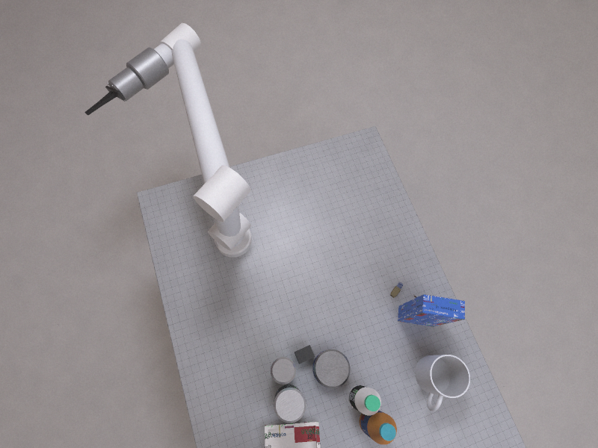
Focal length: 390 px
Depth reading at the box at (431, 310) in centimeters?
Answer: 81.5 centimeters
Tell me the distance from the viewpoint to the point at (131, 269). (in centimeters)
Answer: 163.9 centimeters
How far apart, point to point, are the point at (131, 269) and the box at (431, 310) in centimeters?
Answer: 127.5 centimeters
